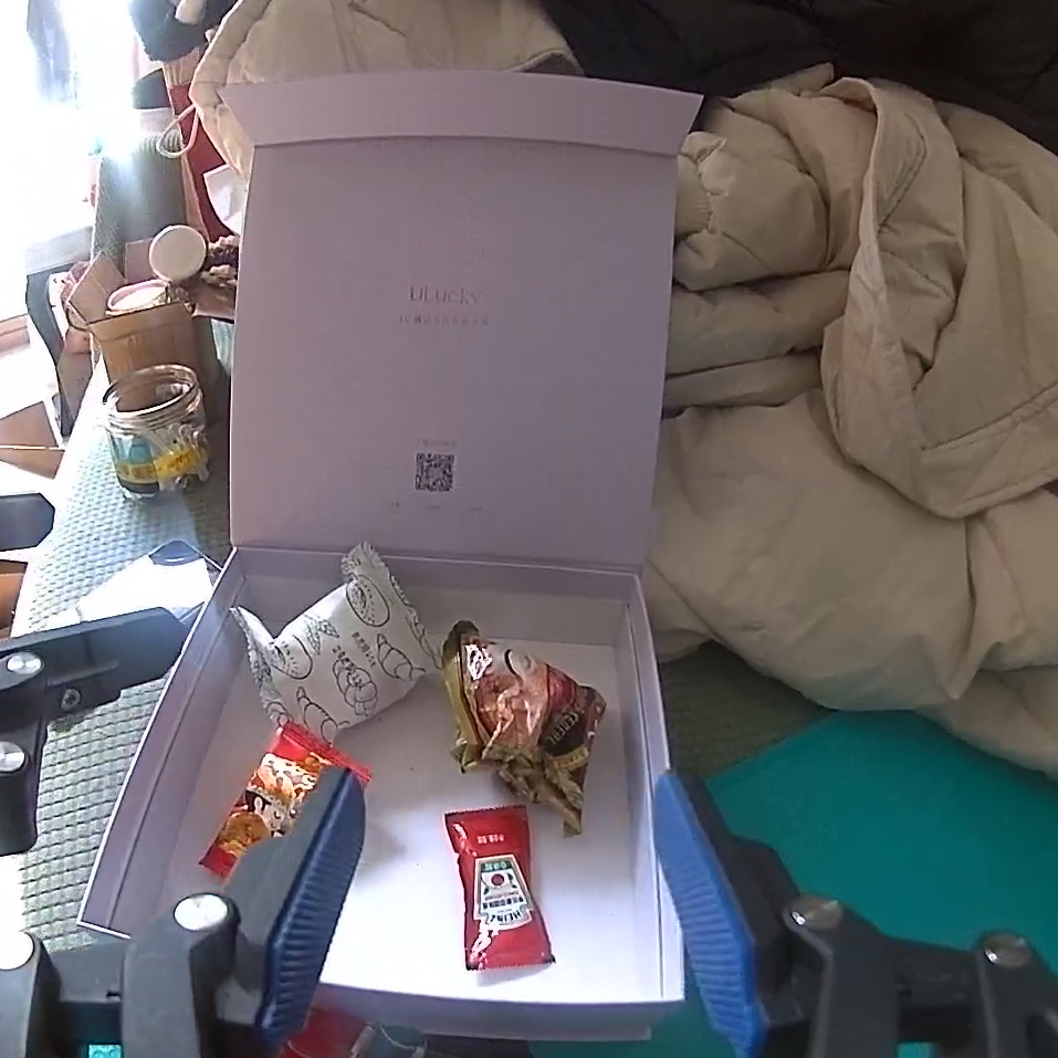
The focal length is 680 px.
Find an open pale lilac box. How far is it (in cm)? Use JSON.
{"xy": [652, 723], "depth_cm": 29.7}
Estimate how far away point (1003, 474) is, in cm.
31.1
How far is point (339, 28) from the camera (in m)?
0.277
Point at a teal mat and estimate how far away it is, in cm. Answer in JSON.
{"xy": [901, 834], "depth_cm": 30.8}
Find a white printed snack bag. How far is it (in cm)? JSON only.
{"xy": [343, 662], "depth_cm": 30.8}
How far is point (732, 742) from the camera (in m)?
0.352
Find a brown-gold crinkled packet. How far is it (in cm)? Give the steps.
Location: (525, 718)
Opposite edges: (493, 770), (550, 665)
Span in pixels = sqrt((550 - 493)^2 + (770 - 665)^2) = 119 px
Real span: about 5.2 cm
Distance = focal length * real span / span in pixels = 680 * 5.2 / 119 = 29.7 cm
